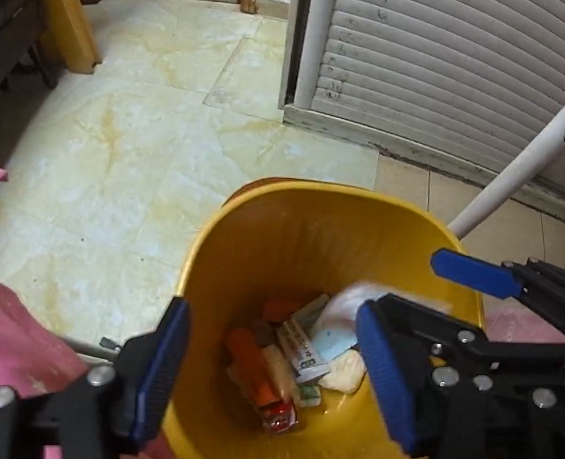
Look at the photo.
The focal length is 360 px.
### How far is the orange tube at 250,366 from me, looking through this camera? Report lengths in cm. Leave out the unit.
37.4

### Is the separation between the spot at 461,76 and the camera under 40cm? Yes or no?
No

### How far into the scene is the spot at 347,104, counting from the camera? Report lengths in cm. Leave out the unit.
94.3

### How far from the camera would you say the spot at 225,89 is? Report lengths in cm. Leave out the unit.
113.8

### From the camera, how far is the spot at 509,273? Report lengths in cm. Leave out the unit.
17.4

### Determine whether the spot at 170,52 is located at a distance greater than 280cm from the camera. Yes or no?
No

